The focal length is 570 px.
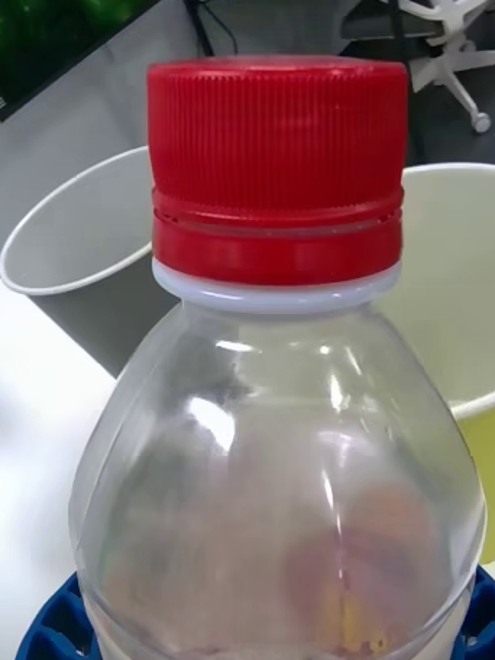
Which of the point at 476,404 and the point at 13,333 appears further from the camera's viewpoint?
the point at 13,333

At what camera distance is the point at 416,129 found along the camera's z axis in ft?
6.67

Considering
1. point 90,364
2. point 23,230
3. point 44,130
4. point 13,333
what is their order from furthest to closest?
point 44,130 > point 13,333 > point 90,364 > point 23,230

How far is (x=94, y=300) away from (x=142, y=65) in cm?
184.1

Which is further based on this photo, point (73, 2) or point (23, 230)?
point (73, 2)

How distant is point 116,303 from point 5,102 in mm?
1246

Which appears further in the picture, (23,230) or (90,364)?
(90,364)

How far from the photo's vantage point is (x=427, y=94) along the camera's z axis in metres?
2.40

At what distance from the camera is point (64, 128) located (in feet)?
6.13

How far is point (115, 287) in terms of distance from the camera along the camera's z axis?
440 mm

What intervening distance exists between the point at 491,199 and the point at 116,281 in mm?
268

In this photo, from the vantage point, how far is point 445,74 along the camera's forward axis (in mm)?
2197

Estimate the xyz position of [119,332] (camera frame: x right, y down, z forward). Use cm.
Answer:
(-10.5, 0.2, 47.6)

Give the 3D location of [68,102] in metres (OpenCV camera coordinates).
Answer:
(-0.560, -0.715, 1.860)

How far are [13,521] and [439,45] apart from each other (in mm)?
2280

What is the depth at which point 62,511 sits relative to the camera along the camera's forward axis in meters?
0.60

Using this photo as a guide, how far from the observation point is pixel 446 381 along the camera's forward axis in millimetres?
493

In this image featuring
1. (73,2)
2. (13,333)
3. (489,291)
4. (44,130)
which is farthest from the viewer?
(44,130)

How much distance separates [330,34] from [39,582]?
292.4 centimetres

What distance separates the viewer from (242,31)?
2.37m

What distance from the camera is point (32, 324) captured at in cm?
88.5

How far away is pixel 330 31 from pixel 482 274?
2.83m

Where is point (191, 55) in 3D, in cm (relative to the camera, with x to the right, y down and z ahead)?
(-20.5, -102.0, 219.2)
